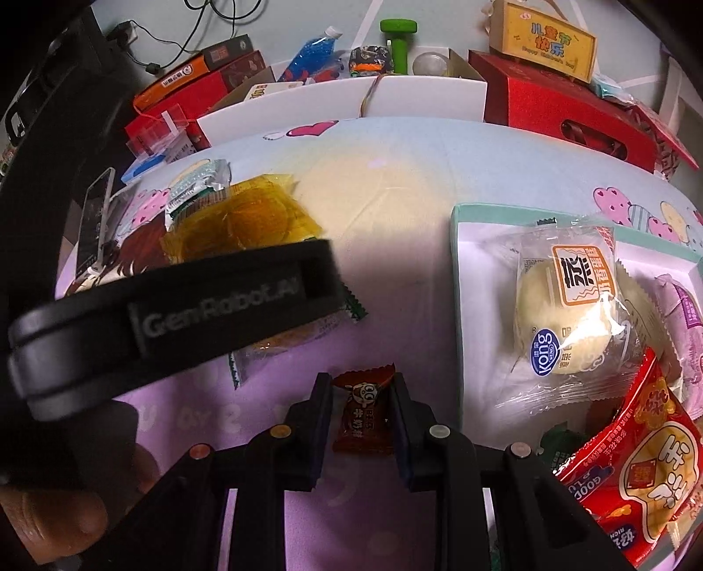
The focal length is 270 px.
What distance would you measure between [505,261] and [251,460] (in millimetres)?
156

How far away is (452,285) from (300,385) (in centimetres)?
9.5

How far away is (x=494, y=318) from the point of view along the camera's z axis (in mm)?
126

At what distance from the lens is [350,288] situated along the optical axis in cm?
14.8

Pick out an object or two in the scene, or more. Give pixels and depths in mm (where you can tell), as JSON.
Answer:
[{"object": "small red-brown candy", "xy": [362, 417], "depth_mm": 110}, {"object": "red packet", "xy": [636, 460]}, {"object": "bun packet", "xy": [567, 307], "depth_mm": 81}, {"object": "yellow carton", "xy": [545, 39]}, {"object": "green dumbbell", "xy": [400, 39]}, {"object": "teal-rimmed white box", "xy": [457, 219], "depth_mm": 131}]

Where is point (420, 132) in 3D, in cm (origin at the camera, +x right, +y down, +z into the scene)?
(6.2, -17.2, 21.5)

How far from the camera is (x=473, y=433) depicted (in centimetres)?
10.5

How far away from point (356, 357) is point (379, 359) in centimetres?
1.1

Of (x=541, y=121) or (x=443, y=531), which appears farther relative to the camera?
(x=541, y=121)

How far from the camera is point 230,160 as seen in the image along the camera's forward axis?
242 mm

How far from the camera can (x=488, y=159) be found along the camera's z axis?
0.612ft

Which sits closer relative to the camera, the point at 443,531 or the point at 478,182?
the point at 443,531

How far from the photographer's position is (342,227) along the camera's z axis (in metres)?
0.169

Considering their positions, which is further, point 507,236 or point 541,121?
point 541,121

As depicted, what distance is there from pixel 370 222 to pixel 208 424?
0.514 ft

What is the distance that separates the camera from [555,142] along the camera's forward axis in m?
0.198

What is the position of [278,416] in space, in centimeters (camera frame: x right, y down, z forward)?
(-3.8, 5.3, 12.2)

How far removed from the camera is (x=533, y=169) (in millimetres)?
177
